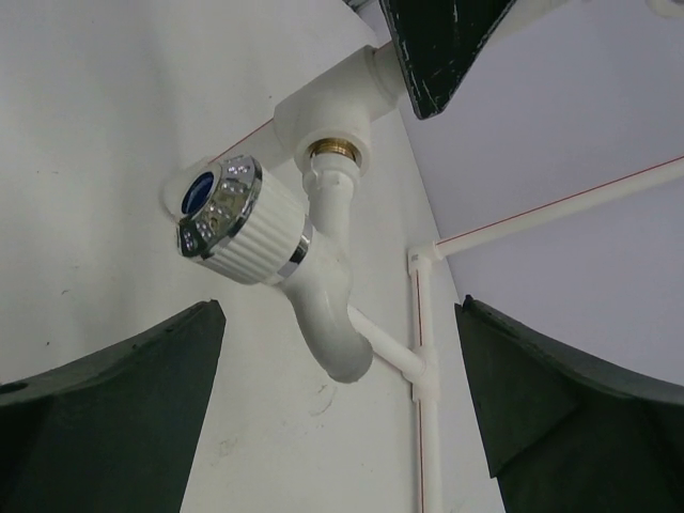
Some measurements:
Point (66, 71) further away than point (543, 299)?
No.
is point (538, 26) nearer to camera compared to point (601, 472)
No.
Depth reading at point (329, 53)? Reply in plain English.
The depth is 61.9 cm.
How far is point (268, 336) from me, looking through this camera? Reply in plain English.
It's roughly 34.2 cm from the lens.
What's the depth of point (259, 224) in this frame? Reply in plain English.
Approximately 12.5 cm.
